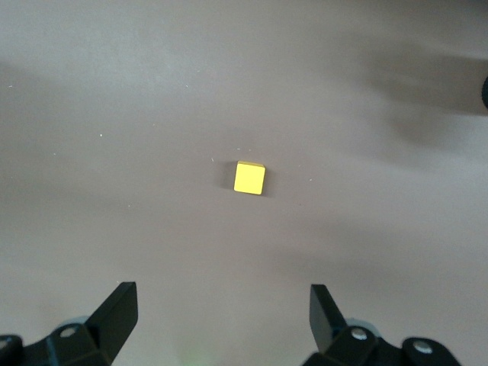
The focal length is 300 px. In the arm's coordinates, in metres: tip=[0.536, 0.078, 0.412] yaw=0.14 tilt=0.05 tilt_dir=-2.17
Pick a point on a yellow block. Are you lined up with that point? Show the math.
Yellow block: at (249, 173)
Going straight down, the gripper lands at: (244, 186)
Offset right in the picture ≈ 0.009 m
Offset up in the picture ≈ 0.023 m
Picture right, in the arm's axes = (cos(yaw), sin(yaw)) = (cos(0.14), sin(0.14)) = (0.990, 0.140)
Picture up, in the arm's axes = (-sin(yaw), cos(yaw)) = (-0.140, 0.990)
Move = offset right × picture right + offset up × picture up = 0.009 × (0.990, 0.140) + 0.023 × (-0.140, 0.990) = (0.006, 0.024) m
New position = tip + move = (0.536, 0.078) + (0.006, 0.024) = (0.542, 0.102) m
Length of the move = √(0.006² + 0.024²) = 0.025 m
Lined up (within 0.02 m)? 0.025 ≥ 0.02, so no
